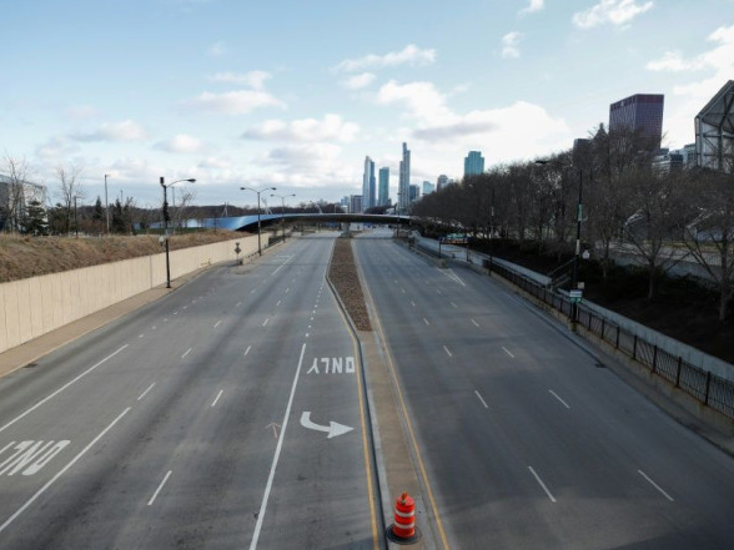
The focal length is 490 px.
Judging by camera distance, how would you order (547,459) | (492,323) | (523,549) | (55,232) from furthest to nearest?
(55,232)
(492,323)
(547,459)
(523,549)

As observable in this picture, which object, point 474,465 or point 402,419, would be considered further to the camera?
point 402,419

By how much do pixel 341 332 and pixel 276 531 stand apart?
57.4 feet

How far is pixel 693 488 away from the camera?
11960 mm

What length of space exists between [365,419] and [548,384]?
8.19m

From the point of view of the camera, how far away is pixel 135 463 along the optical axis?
1239 centimetres

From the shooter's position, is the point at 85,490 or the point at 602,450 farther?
the point at 602,450

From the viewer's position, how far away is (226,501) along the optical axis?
10720 mm

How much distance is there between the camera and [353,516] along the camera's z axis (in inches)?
406

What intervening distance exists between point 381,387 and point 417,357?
16.0 feet

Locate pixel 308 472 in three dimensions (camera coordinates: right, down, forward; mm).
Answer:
(-1432, 4860, 12113)

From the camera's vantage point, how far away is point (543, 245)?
189 feet

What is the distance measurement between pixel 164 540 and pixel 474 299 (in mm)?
31398

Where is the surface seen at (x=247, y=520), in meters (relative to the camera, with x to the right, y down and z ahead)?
(-2.45, 5.05, 10.08)

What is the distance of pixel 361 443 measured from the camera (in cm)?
1379

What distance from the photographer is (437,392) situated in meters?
18.4

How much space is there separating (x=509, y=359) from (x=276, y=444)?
12839 millimetres

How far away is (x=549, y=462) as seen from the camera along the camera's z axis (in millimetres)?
13030

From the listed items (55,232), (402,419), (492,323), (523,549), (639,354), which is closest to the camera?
(523,549)

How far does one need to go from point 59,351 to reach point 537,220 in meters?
55.8

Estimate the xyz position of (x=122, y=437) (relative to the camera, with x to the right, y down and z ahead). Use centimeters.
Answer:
(-698, 464, 1395)

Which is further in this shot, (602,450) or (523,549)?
(602,450)

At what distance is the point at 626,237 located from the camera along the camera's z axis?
4087 cm
